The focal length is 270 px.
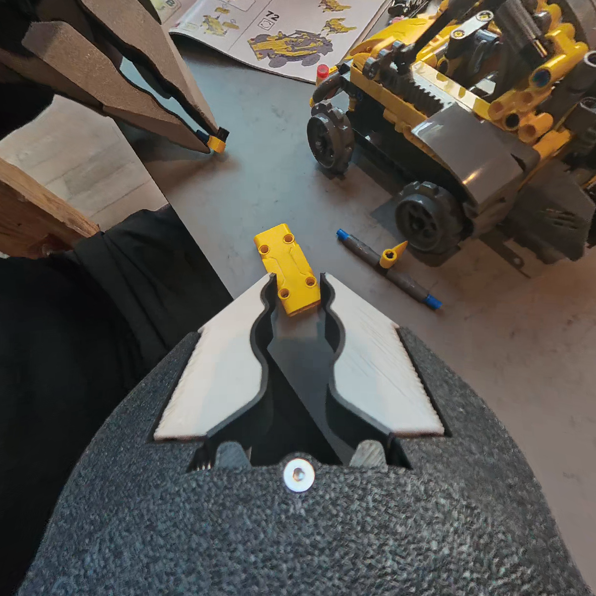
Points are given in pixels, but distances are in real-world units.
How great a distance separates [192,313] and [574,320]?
29.9cm

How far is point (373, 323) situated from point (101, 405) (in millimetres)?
206

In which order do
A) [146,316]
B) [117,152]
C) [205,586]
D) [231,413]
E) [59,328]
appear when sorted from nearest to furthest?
[205,586], [231,413], [59,328], [146,316], [117,152]

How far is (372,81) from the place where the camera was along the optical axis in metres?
0.147

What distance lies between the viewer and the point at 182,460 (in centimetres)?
5.7

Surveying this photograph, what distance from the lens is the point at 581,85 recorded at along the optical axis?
0.094 metres

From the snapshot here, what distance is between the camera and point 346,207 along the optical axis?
0.177m

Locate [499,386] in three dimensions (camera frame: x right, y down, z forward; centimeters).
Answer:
(9.8, 4.3, 12.9)

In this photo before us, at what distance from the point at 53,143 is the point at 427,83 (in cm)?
184.4

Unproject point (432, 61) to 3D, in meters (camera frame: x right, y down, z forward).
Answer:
(0.067, -0.119, 0.136)

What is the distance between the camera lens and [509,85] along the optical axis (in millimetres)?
119

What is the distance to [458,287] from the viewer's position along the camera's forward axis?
149mm

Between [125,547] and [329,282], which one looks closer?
[125,547]

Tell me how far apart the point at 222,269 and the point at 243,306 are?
0.074 m

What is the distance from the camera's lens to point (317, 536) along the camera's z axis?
43 mm

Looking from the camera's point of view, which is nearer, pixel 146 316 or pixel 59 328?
pixel 59 328

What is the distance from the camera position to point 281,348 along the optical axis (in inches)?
5.87
